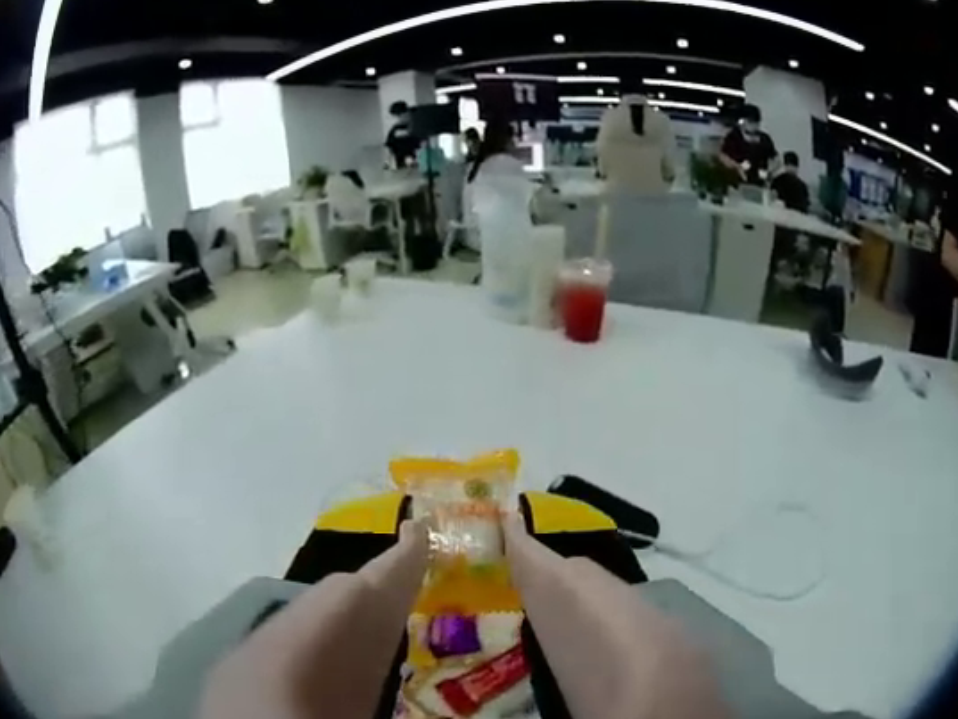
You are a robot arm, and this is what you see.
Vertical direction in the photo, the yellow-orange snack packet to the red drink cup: up.
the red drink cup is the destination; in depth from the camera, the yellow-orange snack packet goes farther
